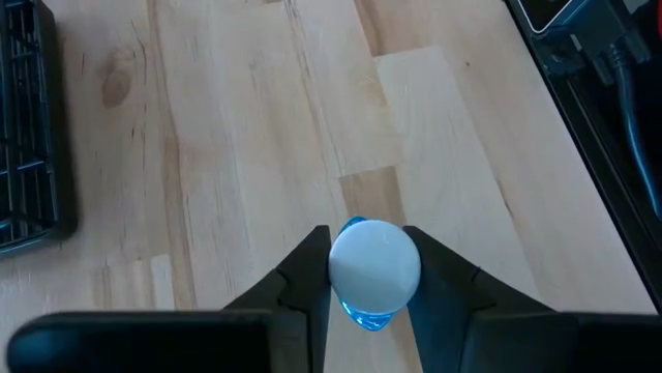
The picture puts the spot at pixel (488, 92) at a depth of 197 mm.
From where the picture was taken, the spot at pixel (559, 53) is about 197 mm away.
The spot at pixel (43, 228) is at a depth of 157 mm.
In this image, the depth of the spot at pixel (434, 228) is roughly 174 mm.
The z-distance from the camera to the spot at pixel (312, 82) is 200 mm.
